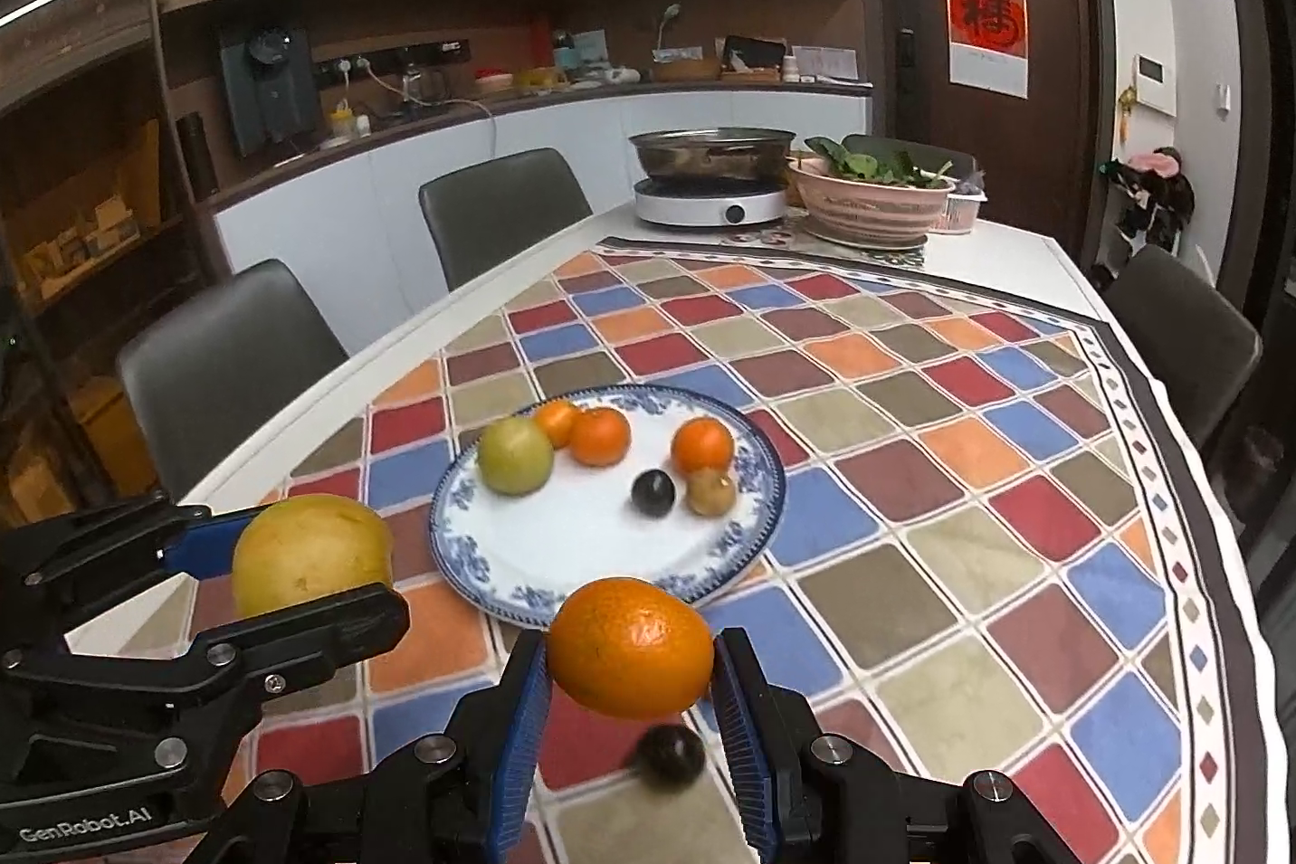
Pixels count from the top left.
- For an observer way out past the small orange seen at (x=630, y=653) and the dark fruit seen at (x=670, y=751), facing the camera, which would be the foreground object, the dark fruit seen at (x=670, y=751) or the small orange seen at (x=630, y=653)?
(A) the dark fruit
(B) the small orange
- (A) the dark fruit
- Which would a tape measure from the camera show a smaller reading for, the dark fruit seen at (x=670, y=751) or the small orange seen at (x=630, y=653)?
(A) the small orange
(B) the dark fruit
- (A) the small orange
